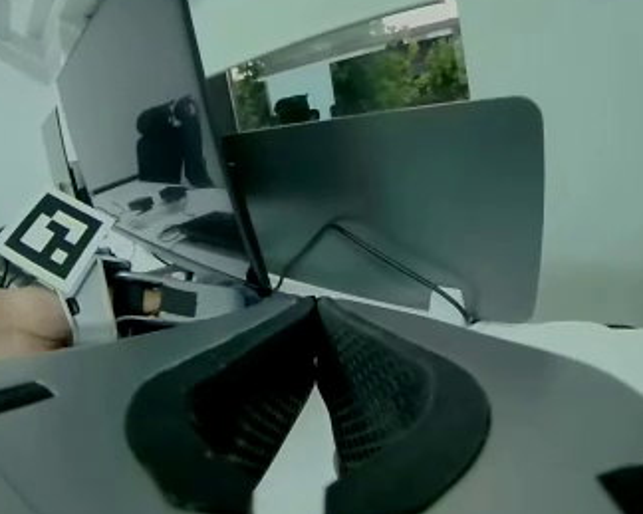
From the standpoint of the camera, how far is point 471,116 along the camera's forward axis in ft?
0.731

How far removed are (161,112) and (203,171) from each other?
0.082 metres

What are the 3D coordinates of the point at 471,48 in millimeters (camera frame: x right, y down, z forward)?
(261, -332, 390)

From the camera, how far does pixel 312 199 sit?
0.376 metres

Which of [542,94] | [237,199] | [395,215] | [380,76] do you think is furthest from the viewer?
[380,76]

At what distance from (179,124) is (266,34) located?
52.9 centimetres

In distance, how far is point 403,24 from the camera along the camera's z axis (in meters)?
0.434

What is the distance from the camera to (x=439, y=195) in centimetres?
28.3

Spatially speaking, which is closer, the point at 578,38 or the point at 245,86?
the point at 578,38

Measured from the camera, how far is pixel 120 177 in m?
0.426

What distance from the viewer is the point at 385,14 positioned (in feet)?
1.412

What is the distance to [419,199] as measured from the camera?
0.298 m

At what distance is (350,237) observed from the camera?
376 mm

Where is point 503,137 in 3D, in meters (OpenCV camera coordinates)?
(0.158, -0.092, 0.220)

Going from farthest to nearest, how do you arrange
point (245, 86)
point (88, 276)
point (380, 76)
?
point (245, 86) → point (380, 76) → point (88, 276)

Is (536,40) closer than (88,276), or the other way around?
(88,276)

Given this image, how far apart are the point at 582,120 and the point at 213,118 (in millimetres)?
537

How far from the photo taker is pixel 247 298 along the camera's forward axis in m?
0.261

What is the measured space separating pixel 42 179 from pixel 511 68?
8.881 feet

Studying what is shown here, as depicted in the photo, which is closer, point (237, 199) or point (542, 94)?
point (237, 199)

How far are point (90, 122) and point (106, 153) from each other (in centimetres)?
7.3

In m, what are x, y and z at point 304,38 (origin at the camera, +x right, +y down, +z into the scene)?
(-0.038, -0.471, 0.539)

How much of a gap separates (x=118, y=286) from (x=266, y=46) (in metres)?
0.666
